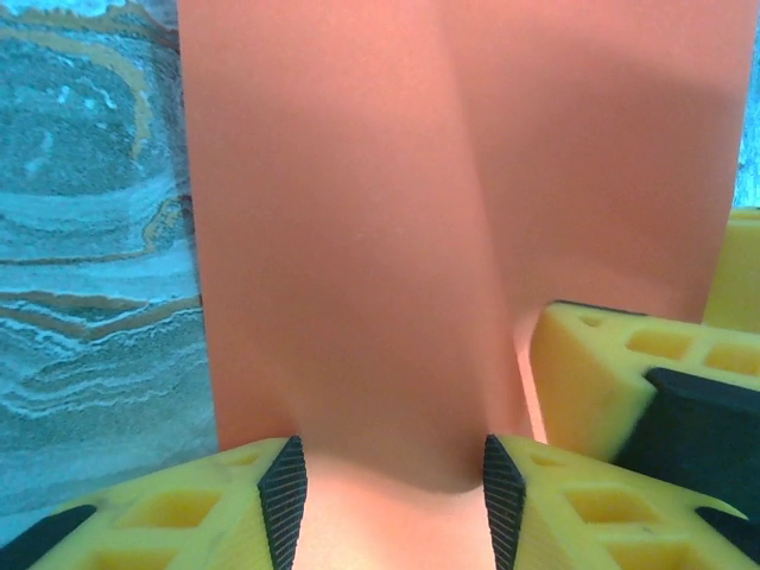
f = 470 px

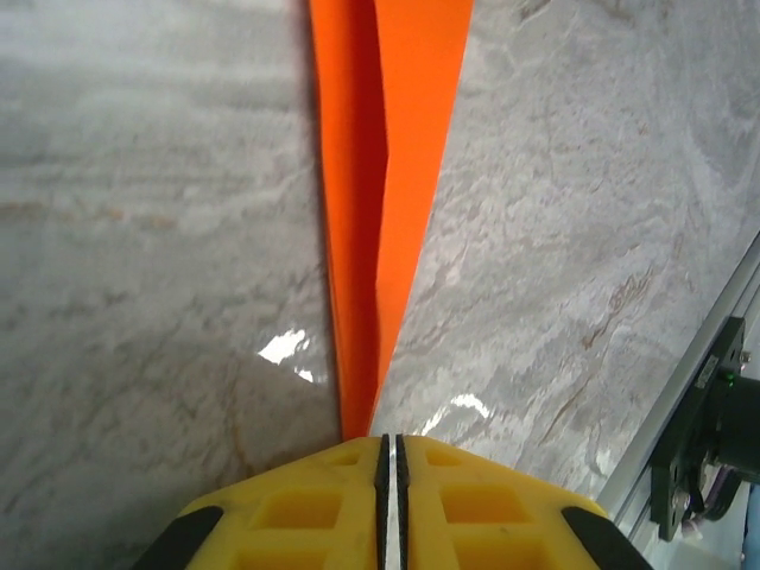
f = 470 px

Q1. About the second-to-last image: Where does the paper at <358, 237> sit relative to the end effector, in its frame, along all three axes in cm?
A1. Left 0.7 centimeters, up 4.2 centimeters, forward 1.4 centimeters

